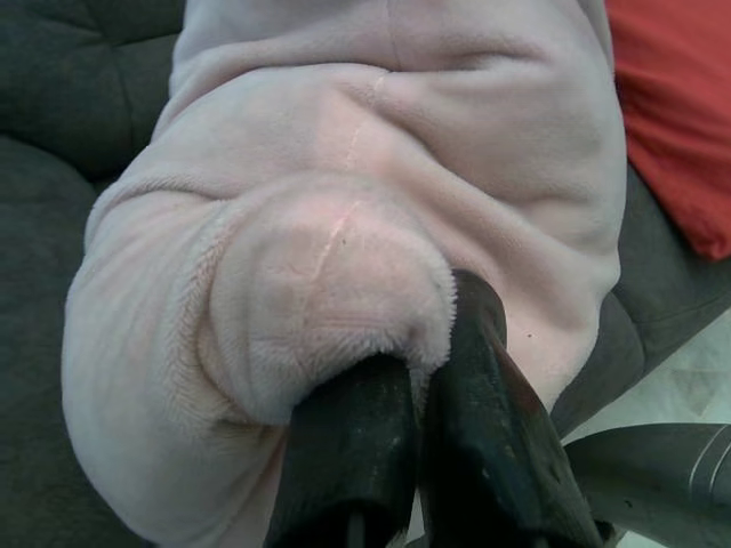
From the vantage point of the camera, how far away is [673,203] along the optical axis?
560 millimetres

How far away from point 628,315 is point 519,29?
1.732ft

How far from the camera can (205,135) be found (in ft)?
0.38

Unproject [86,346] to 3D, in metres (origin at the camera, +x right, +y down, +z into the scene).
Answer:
(-0.059, 0.016, 0.097)

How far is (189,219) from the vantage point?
0.10m

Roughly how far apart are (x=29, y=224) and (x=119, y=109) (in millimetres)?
166

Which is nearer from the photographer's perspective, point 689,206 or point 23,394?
point 23,394

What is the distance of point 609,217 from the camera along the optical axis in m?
0.12

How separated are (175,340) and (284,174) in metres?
0.05

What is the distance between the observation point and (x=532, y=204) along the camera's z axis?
0.11 metres

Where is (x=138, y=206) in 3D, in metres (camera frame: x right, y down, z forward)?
(-0.058, -0.016, 0.118)

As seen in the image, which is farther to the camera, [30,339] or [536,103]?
[30,339]

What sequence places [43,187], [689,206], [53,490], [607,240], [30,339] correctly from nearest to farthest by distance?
[607,240], [53,490], [30,339], [43,187], [689,206]

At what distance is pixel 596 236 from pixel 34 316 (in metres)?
0.37

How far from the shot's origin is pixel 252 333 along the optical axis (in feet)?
0.20

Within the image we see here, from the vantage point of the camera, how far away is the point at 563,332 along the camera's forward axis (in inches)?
4.56

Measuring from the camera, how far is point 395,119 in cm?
10.3

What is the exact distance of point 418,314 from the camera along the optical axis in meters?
0.06

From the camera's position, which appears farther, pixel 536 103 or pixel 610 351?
pixel 610 351

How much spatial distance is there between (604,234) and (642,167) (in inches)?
22.04

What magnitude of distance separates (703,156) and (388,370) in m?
0.65

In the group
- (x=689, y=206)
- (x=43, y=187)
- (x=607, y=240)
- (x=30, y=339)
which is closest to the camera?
(x=607, y=240)

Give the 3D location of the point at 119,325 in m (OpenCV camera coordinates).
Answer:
(-0.049, 0.011, 0.090)
